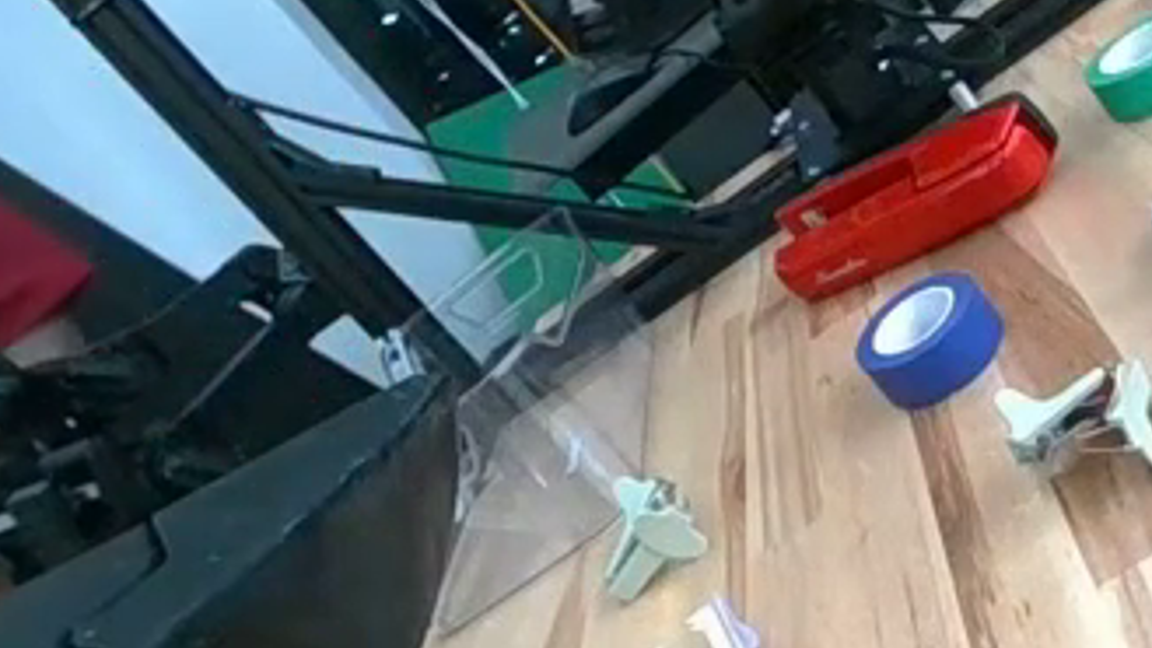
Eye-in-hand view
Which side of the image would the red stapler move toward on its way to the green tape roll, the left or the right? Return JSON. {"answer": "right"}
To head to the red stapler, should the green tape roll move down or up in the image? Return JSON. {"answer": "down"}
